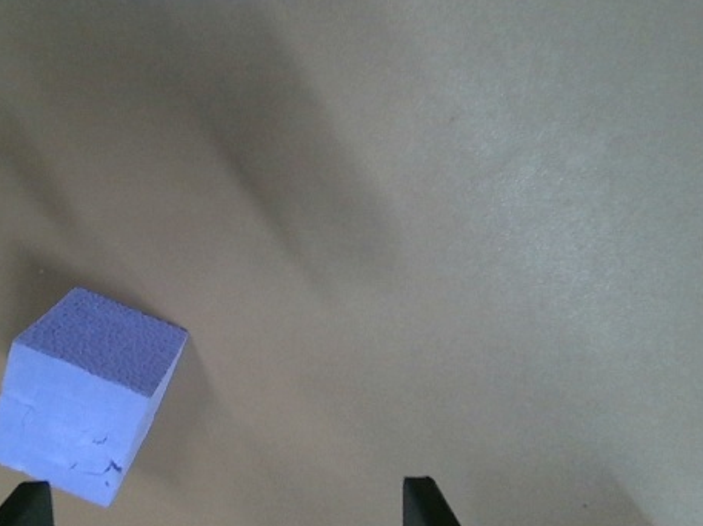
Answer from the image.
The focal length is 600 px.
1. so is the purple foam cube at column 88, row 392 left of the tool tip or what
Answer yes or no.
Yes
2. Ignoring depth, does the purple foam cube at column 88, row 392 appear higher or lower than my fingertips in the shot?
Higher
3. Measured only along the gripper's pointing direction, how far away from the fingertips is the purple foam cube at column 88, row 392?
7.3 cm
